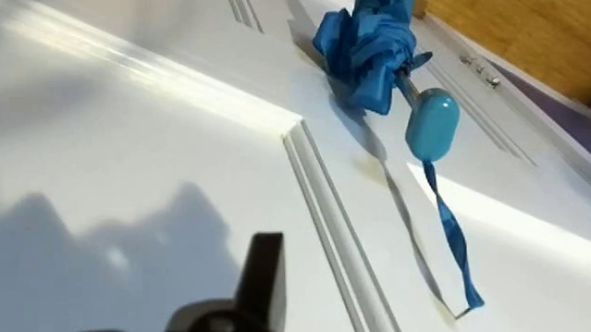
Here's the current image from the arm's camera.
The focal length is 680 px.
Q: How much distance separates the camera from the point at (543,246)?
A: Around 57.7 cm.
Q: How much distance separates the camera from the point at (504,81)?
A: Around 118.4 cm.
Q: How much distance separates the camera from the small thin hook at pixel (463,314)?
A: Around 35.8 cm.
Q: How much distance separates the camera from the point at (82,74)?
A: Around 41.5 cm.
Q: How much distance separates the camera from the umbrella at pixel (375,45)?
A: Around 53.1 cm.
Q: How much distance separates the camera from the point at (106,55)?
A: Around 45.5 cm.
